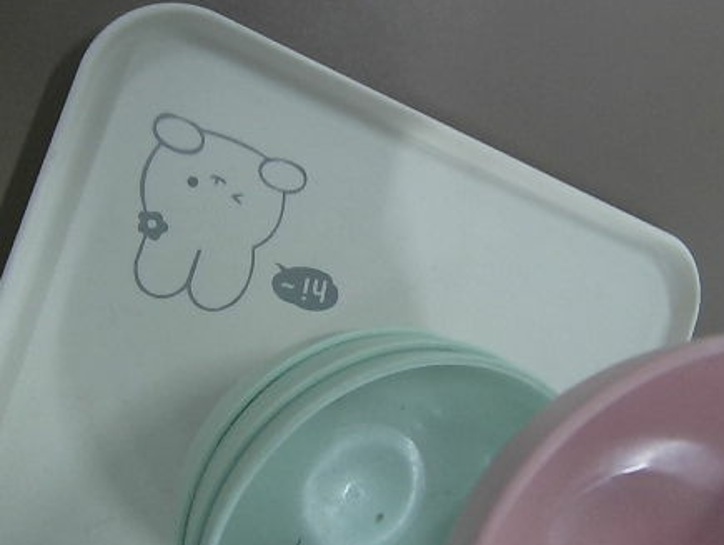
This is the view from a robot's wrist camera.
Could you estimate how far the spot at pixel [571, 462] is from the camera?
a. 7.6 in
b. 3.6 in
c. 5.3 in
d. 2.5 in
a
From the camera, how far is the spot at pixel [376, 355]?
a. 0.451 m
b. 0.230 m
b
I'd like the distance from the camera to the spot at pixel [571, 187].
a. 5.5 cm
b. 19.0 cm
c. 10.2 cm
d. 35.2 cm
d
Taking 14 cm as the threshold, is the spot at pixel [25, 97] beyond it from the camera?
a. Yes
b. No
a
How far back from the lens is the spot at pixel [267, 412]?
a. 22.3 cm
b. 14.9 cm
a
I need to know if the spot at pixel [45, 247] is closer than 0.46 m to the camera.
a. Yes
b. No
a
